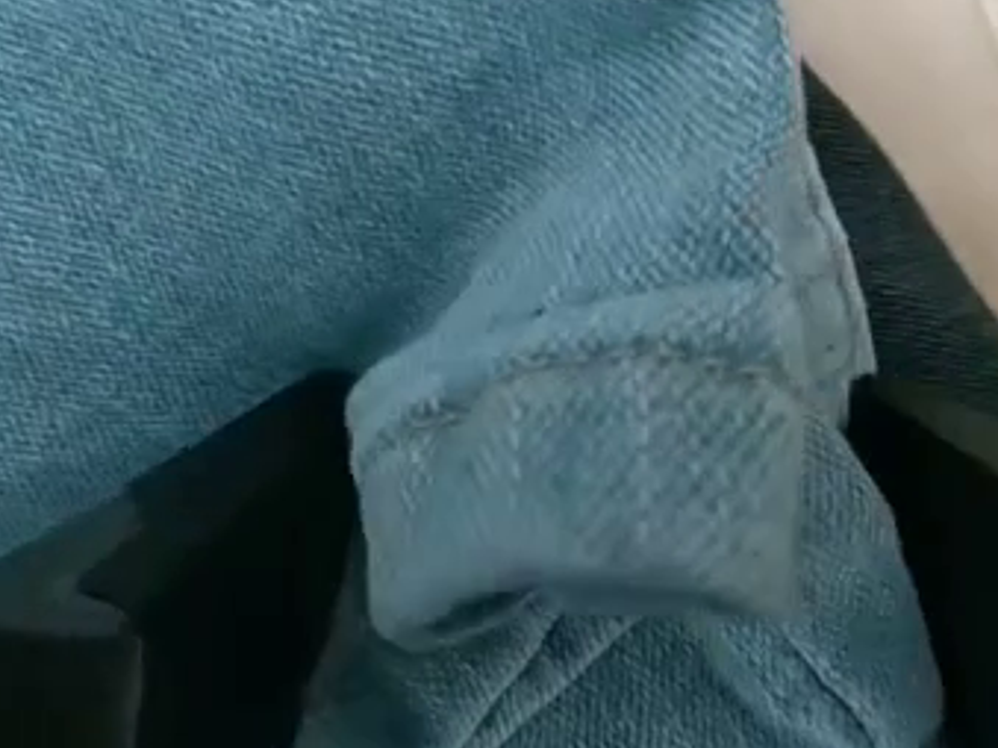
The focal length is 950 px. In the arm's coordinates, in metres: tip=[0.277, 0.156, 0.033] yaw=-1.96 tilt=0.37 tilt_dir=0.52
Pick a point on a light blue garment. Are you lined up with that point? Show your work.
Light blue garment: at (157, 63)
Spot straight below the gripper: (600, 416)
Gap right in the picture ~ -0.040 m
Gap up in the picture ~ 0.039 m
Picture right, in the arm's axes = (cos(yaw), sin(yaw)) = (cos(-1.96), sin(-1.96)) = (-0.379, -0.925)
Picture up, in the arm's axes = (-sin(yaw), cos(yaw)) = (0.925, -0.379)
Move = gap right * picture right + gap up * picture up = -0.040 * (-0.379, -0.925) + 0.039 * (0.925, -0.379) = (0.051, 0.022) m
Target = tip + move = (0.277, 0.156) + (0.051, 0.022) = (0.328, 0.178) m
Distance to move = sqrt(0.051**2 + 0.022**2) = 0.056 m
Lined up (within 0.02 m)? 0.056 >= 0.02, so no
